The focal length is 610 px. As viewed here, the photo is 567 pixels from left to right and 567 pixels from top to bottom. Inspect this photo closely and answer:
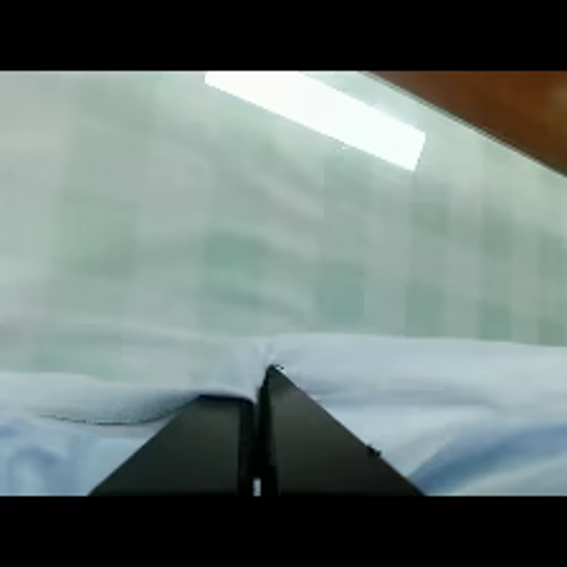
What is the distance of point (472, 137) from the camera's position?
0.469 meters

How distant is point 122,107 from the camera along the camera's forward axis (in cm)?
31.1

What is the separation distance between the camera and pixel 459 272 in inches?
17.37

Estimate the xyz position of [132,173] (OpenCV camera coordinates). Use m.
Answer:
(-0.067, -0.061, 0.309)

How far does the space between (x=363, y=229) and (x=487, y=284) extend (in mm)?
128

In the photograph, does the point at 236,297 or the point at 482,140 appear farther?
the point at 482,140

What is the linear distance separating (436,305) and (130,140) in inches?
9.29

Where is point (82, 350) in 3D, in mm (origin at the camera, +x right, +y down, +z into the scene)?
(-85, 27, 284)

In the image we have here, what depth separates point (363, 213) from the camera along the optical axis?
0.394m

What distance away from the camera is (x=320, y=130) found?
1.257 ft

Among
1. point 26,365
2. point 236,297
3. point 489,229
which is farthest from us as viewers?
point 489,229

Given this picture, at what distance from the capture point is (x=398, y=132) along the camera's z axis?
1.389ft

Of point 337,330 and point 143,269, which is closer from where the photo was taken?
point 143,269

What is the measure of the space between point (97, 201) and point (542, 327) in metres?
0.371

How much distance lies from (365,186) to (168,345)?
17.6 centimetres

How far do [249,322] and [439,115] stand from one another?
232mm

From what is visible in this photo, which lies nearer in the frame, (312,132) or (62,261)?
(62,261)

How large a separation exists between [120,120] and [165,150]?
0.027 meters

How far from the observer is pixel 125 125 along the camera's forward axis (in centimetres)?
31.0

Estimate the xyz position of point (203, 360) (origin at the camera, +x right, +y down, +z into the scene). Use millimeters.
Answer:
(-32, 35, 319)

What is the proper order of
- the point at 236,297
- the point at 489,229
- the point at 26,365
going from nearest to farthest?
1. the point at 26,365
2. the point at 236,297
3. the point at 489,229

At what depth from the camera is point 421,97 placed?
444 millimetres

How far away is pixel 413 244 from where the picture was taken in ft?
1.368
